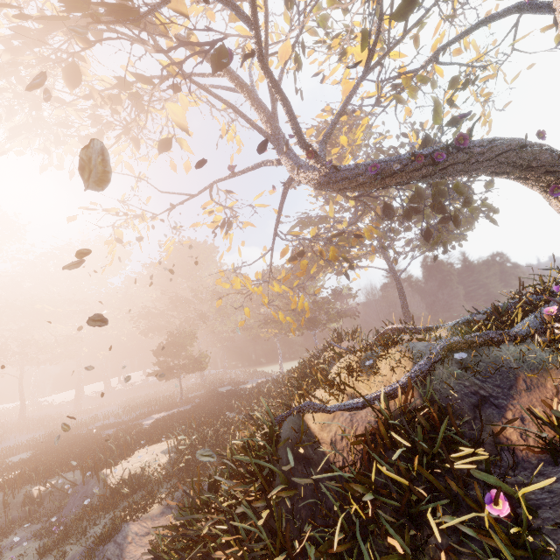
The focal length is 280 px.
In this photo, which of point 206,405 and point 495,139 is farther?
point 206,405

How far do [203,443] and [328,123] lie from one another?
34321 millimetres

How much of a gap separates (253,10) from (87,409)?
62.1m

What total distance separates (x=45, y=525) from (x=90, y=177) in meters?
19.3

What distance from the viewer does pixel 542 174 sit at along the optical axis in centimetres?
826

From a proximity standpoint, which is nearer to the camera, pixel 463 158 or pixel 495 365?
pixel 495 365

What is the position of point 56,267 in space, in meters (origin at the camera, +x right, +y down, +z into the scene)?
(-43.91, -2.49, 55.00)

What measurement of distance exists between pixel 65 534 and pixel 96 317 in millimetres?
13314

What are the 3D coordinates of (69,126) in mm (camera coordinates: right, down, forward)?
(-11438, -8347, 15219)

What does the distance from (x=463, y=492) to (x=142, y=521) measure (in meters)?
12.8

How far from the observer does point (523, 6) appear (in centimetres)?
979

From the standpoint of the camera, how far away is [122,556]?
9.62m

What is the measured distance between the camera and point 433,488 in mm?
4531

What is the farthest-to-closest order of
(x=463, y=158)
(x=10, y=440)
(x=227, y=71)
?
(x=10, y=440) → (x=227, y=71) → (x=463, y=158)

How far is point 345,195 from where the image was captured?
1407cm

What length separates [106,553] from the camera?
9477mm

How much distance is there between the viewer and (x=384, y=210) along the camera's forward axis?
48.4ft

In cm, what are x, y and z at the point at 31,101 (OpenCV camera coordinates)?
(-1153, -832, 1302)

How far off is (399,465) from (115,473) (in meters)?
16.9

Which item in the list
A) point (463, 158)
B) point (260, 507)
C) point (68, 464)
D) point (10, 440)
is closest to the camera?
point (260, 507)

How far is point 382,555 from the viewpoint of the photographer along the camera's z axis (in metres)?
4.14

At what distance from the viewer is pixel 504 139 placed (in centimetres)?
814
